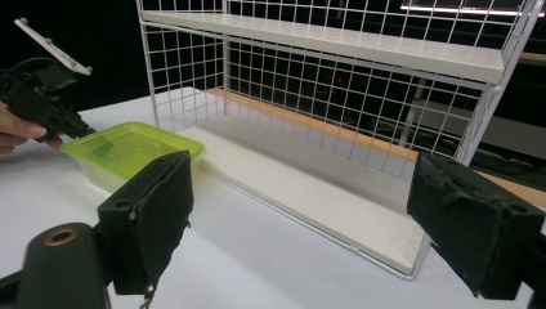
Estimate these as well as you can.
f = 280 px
Query: Is it the container located at <133, 151> or the surface at <258, 250> that's closer to the camera?
Result: That's the surface at <258, 250>.
Query: What depth would a depth sensor at the camera report for the surface at <416, 294>?
Result: It's 25.5 cm away.
Query: Checking: how far is the surface at <211, 129> from my camera right now?
Result: I'd estimate 49.9 cm.
Query: Estimate depth: the surface at <434, 67>.
Result: Depth: 20.5 cm.
Query: How far into the scene is the surface at <196, 242>, counting from the camera?
Result: It's about 29.1 cm away.
Query: Checking: how far is the surface at <169, 120> from my camera right now?
Result: It's roughly 55.4 cm from the lens.
